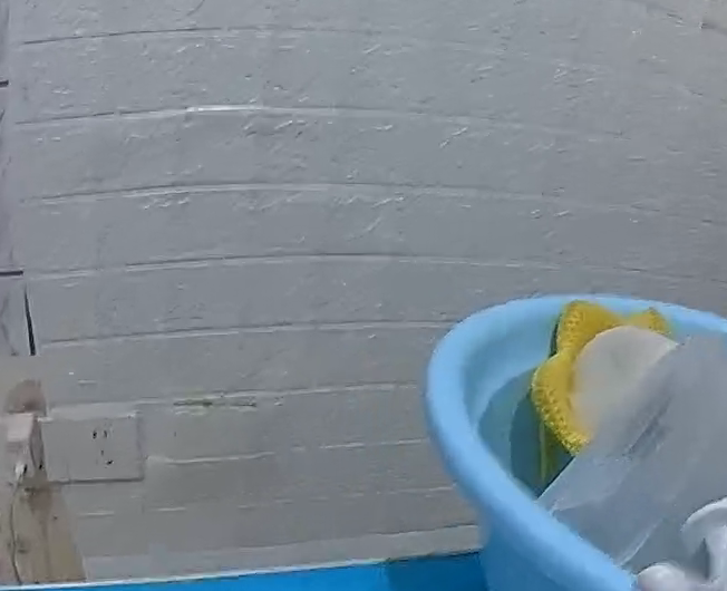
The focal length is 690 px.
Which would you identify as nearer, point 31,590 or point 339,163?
point 31,590

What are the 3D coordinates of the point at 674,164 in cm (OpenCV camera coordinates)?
(35.3, -17.0, 73.5)

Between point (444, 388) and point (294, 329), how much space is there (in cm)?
51.4

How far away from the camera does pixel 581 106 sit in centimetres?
68.9

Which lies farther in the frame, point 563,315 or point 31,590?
point 563,315

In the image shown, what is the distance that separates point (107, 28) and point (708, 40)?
2.044 feet

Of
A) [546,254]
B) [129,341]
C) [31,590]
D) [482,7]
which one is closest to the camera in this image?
[31,590]

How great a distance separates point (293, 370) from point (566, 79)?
0.43 meters

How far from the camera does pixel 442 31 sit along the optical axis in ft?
2.08

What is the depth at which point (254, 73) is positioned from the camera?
2.017ft

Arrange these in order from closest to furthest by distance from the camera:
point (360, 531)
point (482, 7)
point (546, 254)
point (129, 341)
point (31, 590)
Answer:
point (31, 590)
point (482, 7)
point (129, 341)
point (546, 254)
point (360, 531)

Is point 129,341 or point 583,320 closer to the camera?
point 583,320

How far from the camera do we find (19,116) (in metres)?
0.58

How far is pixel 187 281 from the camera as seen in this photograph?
677 millimetres

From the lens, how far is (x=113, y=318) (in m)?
0.67

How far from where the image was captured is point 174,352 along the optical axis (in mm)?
701

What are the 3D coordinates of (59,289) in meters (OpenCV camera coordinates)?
(-0.305, -0.019, 0.648)

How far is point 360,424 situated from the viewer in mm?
783

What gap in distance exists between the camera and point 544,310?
1.005 ft

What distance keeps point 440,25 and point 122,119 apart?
1.014 feet

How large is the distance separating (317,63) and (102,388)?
400mm

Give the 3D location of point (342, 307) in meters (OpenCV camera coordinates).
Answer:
(-0.022, 0.012, 0.723)

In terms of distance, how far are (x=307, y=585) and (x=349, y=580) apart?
18 millimetres
